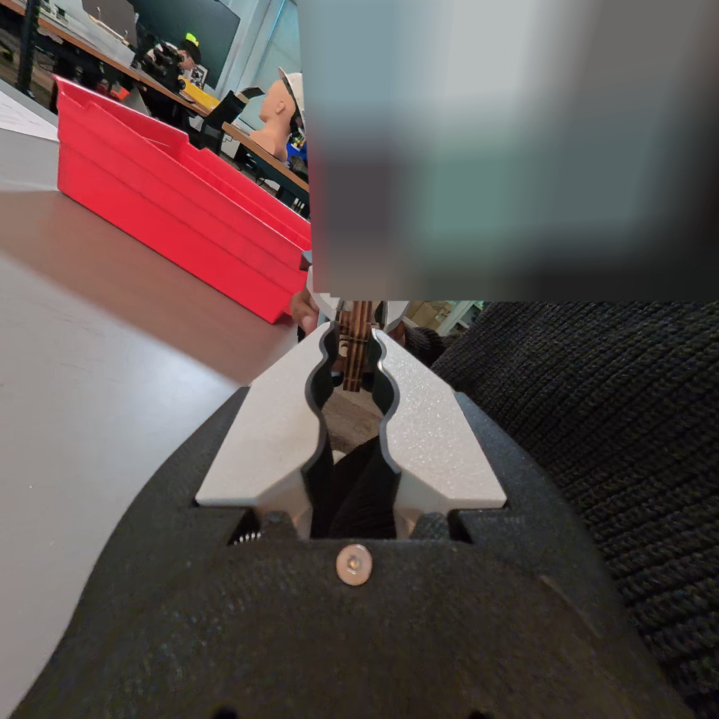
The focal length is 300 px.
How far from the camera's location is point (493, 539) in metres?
0.06

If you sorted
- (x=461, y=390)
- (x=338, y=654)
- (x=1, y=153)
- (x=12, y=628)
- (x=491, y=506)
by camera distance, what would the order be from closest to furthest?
1. (x=338, y=654)
2. (x=491, y=506)
3. (x=12, y=628)
4. (x=461, y=390)
5. (x=1, y=153)

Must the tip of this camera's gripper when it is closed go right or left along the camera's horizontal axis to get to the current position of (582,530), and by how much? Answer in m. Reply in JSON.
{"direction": "right", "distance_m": 0.044}

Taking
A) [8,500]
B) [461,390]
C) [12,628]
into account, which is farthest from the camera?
[461,390]

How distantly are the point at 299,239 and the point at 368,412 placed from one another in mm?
1323

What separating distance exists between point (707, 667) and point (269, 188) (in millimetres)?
5471

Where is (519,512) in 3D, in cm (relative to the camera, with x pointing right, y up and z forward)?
(3.3, -3.1, 6.2)

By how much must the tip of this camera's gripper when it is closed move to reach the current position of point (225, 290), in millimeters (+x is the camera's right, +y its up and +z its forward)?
(-160, 69, 208)

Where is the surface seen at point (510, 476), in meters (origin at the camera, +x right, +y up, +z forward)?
(0.034, -0.027, 0.069)

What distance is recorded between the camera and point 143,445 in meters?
0.18

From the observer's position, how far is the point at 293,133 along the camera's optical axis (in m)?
1.55

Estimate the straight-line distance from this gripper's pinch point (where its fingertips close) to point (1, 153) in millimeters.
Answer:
461

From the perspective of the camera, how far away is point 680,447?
10.2 centimetres

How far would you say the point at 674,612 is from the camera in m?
0.09

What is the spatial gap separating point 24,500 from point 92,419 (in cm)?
4.9

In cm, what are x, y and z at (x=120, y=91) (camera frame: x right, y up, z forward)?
(-228.5, 256.0, 288.3)

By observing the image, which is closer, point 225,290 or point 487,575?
point 487,575

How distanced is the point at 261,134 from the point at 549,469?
189.4cm

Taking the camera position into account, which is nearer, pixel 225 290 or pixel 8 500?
pixel 8 500

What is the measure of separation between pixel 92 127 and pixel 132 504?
15.77 inches

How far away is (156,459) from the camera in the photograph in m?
0.17

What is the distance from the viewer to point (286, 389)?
0.309 feet

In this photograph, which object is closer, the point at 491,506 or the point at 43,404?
the point at 491,506

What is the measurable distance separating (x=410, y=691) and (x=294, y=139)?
2.56m

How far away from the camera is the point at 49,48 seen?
1719mm

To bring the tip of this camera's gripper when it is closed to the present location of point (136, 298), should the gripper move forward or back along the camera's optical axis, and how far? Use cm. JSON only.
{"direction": "forward", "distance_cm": 11.8}

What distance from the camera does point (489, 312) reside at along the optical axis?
0.766 ft
